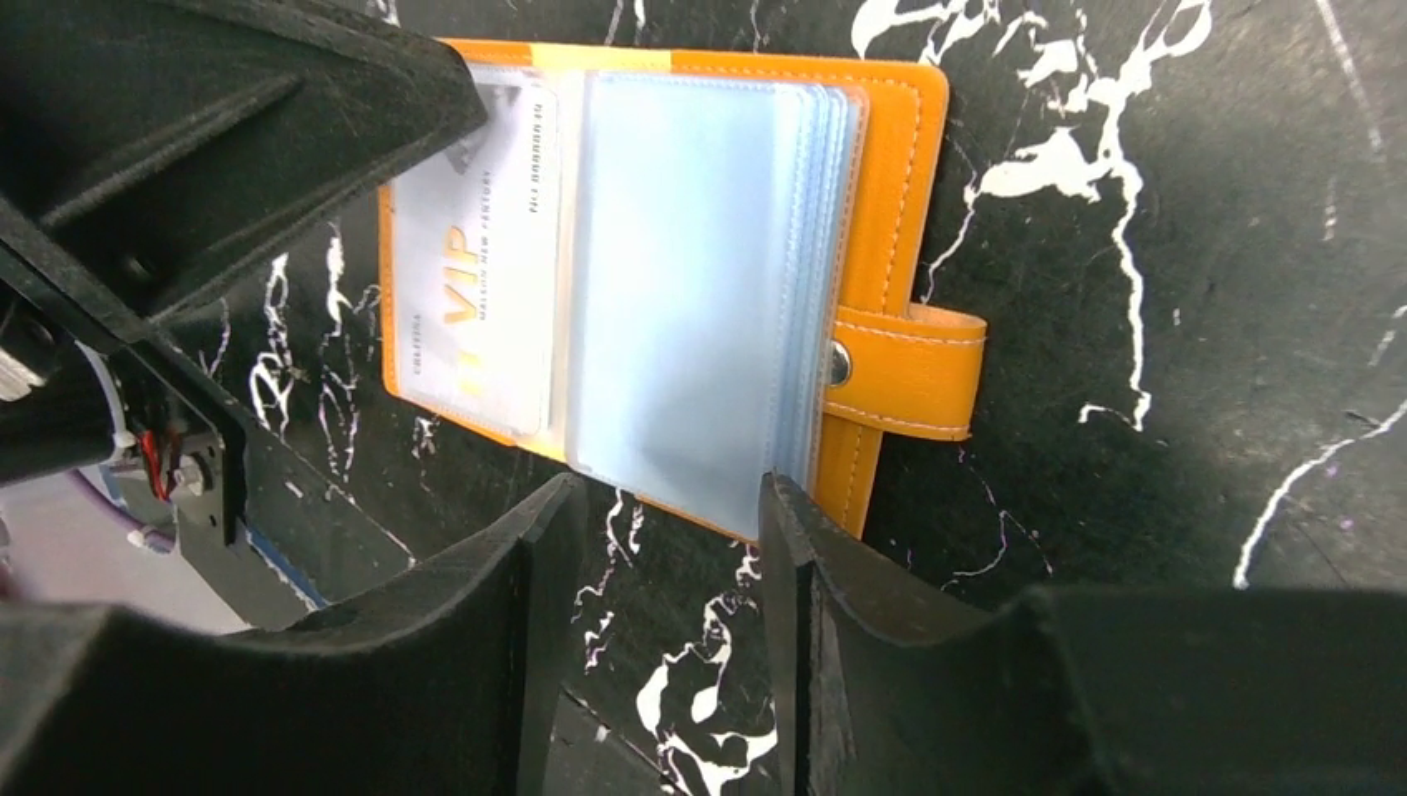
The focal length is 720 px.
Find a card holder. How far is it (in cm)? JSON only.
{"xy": [710, 261], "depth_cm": 14.5}
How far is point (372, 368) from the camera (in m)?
0.24
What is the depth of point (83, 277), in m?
0.12
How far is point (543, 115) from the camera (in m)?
0.16
